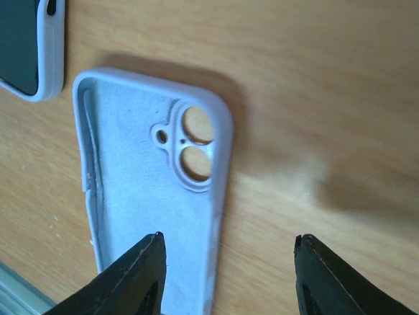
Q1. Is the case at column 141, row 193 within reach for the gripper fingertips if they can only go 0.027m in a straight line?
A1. no

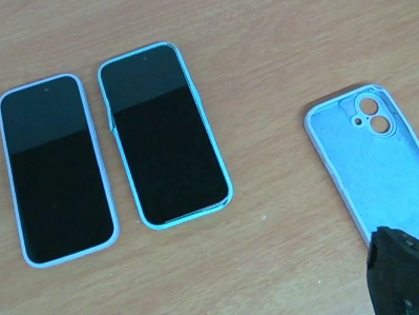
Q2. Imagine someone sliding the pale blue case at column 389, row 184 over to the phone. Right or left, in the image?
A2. left

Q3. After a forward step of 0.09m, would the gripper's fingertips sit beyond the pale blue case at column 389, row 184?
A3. no

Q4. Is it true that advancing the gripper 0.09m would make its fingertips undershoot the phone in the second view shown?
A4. yes

